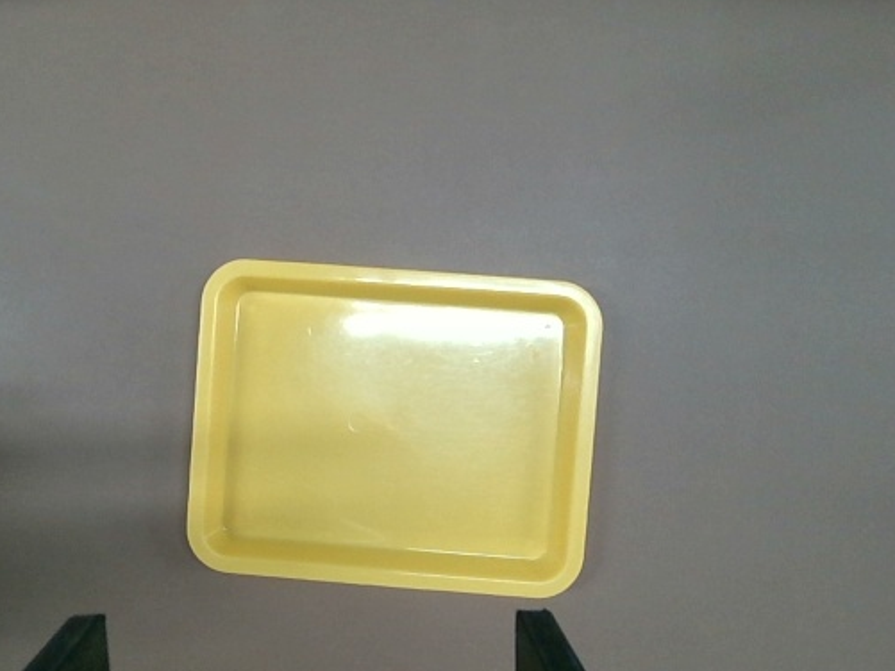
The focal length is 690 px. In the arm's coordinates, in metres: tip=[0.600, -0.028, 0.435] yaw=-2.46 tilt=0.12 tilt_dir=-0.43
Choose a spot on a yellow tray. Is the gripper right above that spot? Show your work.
Yellow tray: at (395, 422)
Spot straight below the gripper: (369, 438)
Offset right in the image ≈ 0.023 m
Offset up in the image ≈ 0.014 m
Image right, in the arm's axes = (cos(yaw), sin(yaw)) = (cos(-2.46), sin(-2.46)) = (-0.777, -0.630)
Image up, in the arm's axes = (-sin(yaw), cos(yaw)) = (0.630, -0.777)
Move = offset right × image right + offset up × image up = 0.023 × (-0.777, -0.630) + 0.014 × (0.630, -0.777) = (-0.009, -0.025) m
Goal = tip + move = (0.600, -0.028) + (-0.009, -0.025) = (0.591, -0.053) m
Length of the move = √((-0.009)² + (-0.025)²) = 0.027 m
Lined up (within 0.02 m)? 0.027 ≥ 0.02, so no
